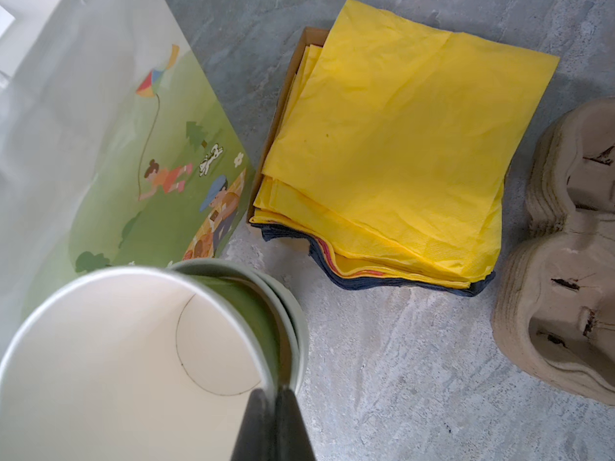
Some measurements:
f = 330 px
How wide is the yellow sheet at [416, 103] from the gripper's point of view (cm)? 20.1 centimetres
Report the depth value at the yellow sheet at [416, 103]. I need it in cm. 31.8 centimetres
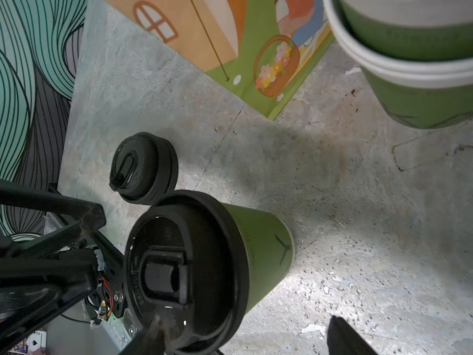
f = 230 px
How wide is the black lid at [144, 161] from the gripper's point of view (cm)? 9.0 centimetres
Report the depth value at the black lid at [144, 161]. I need it in cm. 28.0 centimetres
